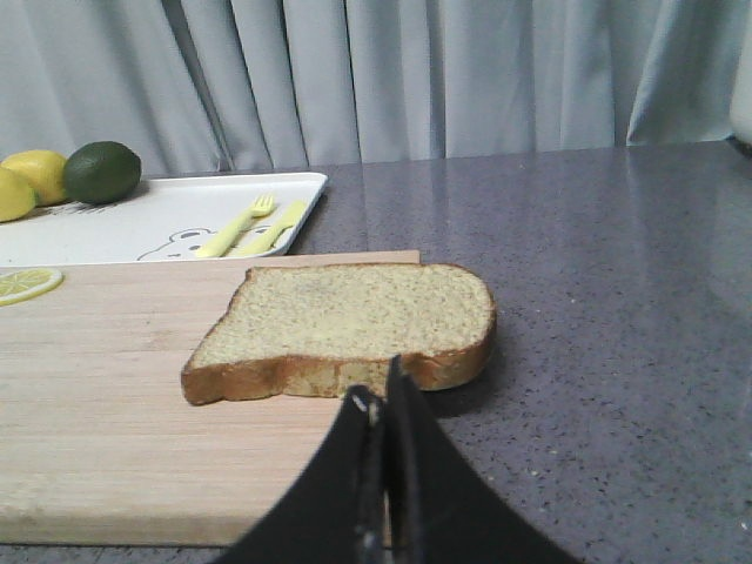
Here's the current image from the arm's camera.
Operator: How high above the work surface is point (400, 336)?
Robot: 3.4 cm.
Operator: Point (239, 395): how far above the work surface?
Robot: 1.9 cm.
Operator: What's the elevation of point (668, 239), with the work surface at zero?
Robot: 0.0 cm.
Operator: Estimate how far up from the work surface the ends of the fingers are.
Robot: 9.3 cm.
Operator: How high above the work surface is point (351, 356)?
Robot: 3.4 cm.
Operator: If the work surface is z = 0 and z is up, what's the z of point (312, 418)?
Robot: 1.5 cm.
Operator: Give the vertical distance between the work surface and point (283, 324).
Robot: 3.3 cm.
